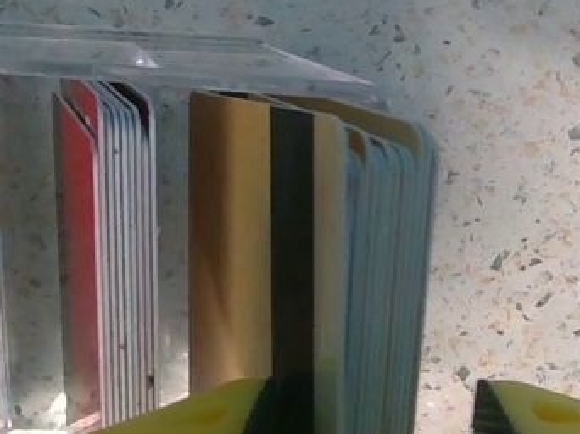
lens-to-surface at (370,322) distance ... 8.7 centimeters
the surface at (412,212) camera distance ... 8.5 centimeters
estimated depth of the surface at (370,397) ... 9.0 centimeters
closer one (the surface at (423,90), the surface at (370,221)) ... the surface at (370,221)
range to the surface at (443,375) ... 17.3 centimeters
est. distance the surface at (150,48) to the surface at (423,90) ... 6.1 centimeters
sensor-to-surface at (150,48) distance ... 13.6 centimeters
